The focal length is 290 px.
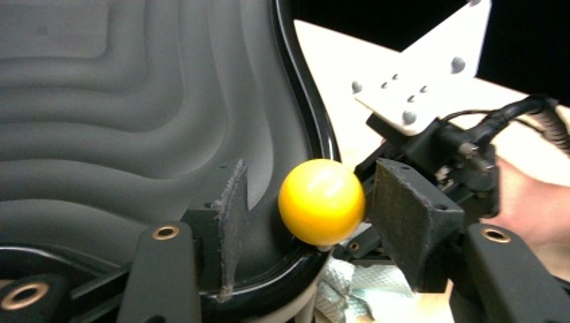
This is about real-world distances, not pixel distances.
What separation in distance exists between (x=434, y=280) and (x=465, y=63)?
0.10 m

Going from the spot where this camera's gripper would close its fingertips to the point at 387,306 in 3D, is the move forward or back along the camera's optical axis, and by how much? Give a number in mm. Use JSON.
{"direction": "forward", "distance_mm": 94}

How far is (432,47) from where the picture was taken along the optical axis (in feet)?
0.47

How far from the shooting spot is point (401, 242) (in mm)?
83

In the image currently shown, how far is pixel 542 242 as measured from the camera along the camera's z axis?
0.19m

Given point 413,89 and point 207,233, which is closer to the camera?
point 207,233

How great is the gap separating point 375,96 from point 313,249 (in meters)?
0.08

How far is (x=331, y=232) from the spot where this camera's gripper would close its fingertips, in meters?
0.02

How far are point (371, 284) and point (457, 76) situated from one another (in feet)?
0.50

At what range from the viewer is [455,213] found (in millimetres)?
69

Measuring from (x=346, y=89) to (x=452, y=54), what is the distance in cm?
30.9

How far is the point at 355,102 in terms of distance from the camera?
16.20 inches

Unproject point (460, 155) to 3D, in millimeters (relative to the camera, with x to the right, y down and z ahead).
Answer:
(80, -3, 133)

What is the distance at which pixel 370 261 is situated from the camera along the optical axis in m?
0.17

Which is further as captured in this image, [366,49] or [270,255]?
[366,49]

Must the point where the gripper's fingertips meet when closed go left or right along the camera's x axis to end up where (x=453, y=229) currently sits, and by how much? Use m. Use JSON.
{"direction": "right", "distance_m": 0.031}

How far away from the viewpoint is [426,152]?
0.470 ft

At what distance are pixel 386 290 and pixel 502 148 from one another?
0.849ft

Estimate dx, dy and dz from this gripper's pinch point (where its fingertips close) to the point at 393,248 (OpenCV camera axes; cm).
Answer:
(2.3, 1.8, -2.6)

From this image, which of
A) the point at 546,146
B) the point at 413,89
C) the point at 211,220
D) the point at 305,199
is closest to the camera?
the point at 211,220

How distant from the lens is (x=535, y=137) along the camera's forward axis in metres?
0.37

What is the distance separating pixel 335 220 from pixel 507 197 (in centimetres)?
12.7

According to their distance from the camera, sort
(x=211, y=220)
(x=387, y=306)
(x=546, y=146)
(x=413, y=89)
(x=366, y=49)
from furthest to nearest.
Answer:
(x=366, y=49), (x=546, y=146), (x=387, y=306), (x=413, y=89), (x=211, y=220)

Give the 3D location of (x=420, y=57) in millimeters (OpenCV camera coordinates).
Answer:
(67, -52, 145)

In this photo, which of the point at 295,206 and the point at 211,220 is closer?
the point at 211,220

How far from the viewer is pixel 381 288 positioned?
21.0cm

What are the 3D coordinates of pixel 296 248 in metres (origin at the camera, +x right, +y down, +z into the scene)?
(0.005, 0.038, 0.128)
